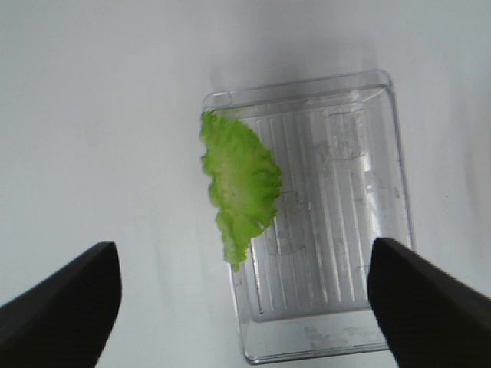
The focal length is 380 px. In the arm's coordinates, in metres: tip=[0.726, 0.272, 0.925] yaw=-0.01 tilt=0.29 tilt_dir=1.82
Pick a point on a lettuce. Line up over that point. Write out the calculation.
Lettuce: pixel (241, 166)
Going straight down, the gripper lands at: (256, 187)
Error right in the picture ≈ -0.012 m
Error up in the picture ≈ 0.017 m
Picture right, in the arm's axes = (cos(yaw), sin(yaw)) = (cos(-0.01), sin(-0.01)) = (1.000, -0.010)
Picture up, in the arm's axes = (-sin(yaw), cos(yaw)) = (0.010, 1.000)
Move = error right * picture right + error up * picture up = -0.012 * (1.000, -0.010) + 0.017 * (0.010, 1.000) = (-0.012, 0.017) m
Target = tip + move = (0.726, 0.272) + (-0.012, 0.017) = (0.714, 0.289) m
Distance to move = sqrt((-0.012)^2 + 0.017^2) = 0.021 m
Lined up before moving (within 0.02 m)? 0.021 >= 0.02, so no
